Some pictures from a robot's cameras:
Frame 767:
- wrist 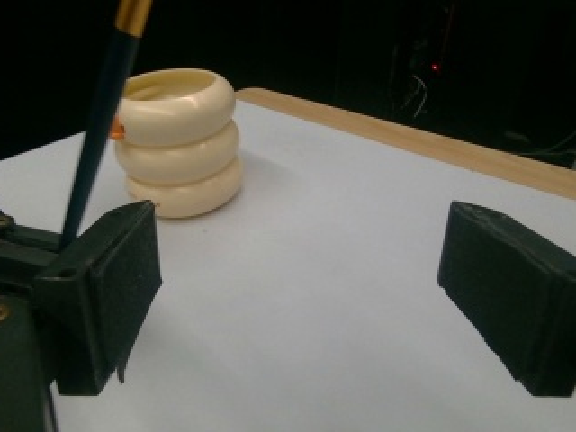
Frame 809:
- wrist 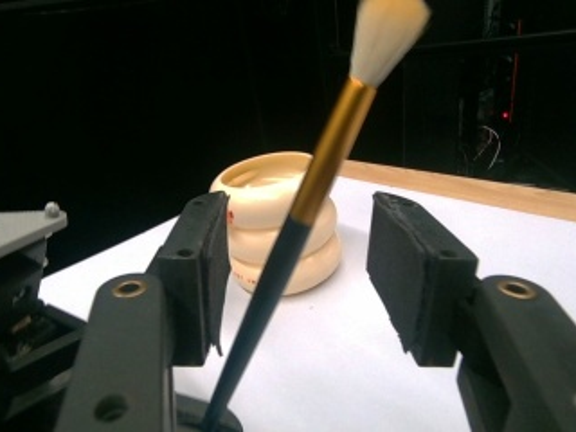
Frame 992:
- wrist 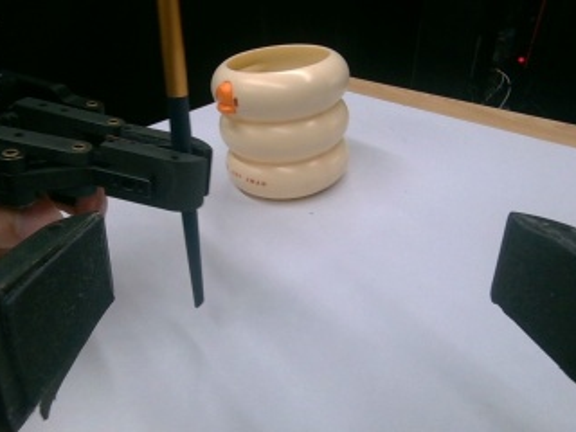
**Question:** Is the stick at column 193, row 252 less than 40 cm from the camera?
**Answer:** Yes.

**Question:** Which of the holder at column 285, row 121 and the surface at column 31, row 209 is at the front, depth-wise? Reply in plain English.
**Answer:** Pretty sure it's the surface at column 31, row 209.

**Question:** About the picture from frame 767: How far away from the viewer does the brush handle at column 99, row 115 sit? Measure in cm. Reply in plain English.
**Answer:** Around 12.0 cm.

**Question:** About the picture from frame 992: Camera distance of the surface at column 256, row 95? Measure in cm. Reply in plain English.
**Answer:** I'd say 25.7 cm.

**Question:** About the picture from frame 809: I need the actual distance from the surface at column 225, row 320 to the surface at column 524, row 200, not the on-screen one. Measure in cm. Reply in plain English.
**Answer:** About 34.0 cm, straight-line.

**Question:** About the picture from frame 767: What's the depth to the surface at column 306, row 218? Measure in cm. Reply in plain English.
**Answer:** Looks like 31.5 cm.

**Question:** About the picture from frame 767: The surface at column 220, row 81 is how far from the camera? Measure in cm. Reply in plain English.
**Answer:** 29.3 cm, roughly.

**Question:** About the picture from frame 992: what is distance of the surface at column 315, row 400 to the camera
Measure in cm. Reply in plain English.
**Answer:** I'd say 17.6 cm.

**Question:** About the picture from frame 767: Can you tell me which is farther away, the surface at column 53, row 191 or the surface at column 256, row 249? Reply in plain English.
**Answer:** The surface at column 53, row 191 is more distant.

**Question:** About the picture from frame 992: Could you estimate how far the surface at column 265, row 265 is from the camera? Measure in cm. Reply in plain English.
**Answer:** Its depth is about 25.1 cm.

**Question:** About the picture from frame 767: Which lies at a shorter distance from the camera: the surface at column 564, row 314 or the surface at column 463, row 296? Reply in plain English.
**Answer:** The surface at column 564, row 314.

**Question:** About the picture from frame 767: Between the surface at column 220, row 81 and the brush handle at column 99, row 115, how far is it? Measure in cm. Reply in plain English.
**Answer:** 18.7 cm or so.

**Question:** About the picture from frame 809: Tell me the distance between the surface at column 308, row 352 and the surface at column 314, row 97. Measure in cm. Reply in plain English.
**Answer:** Roughly 113.8 cm.

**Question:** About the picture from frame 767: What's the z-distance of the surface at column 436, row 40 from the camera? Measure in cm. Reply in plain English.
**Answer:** That's 176.4 cm.

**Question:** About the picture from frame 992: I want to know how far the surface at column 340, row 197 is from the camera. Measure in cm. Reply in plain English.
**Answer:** It's 30.8 cm away.

